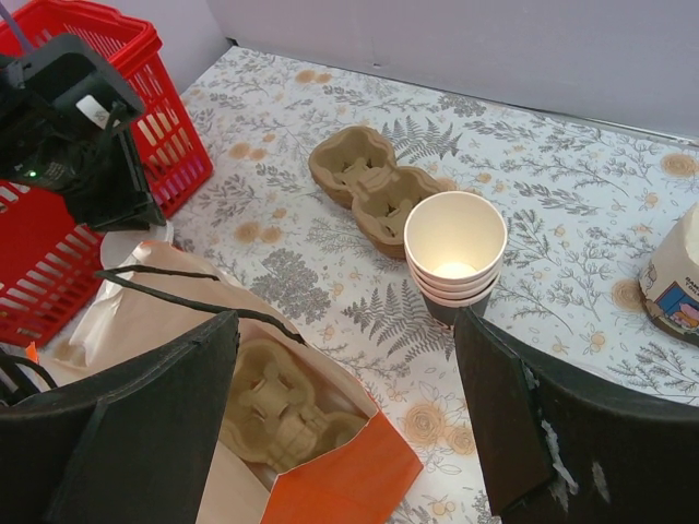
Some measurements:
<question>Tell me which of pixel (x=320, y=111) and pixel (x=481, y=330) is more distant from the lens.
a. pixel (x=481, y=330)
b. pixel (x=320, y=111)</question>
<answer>b.</answer>
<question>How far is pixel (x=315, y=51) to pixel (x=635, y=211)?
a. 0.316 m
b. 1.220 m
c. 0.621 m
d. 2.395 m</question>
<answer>c.</answer>
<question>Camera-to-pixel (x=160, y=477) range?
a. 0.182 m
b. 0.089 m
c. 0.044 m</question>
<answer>b.</answer>
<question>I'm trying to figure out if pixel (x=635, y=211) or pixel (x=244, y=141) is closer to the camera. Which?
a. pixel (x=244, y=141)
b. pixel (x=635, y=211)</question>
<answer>b.</answer>
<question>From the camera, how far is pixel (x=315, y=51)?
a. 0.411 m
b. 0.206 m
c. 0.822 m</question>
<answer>c.</answer>
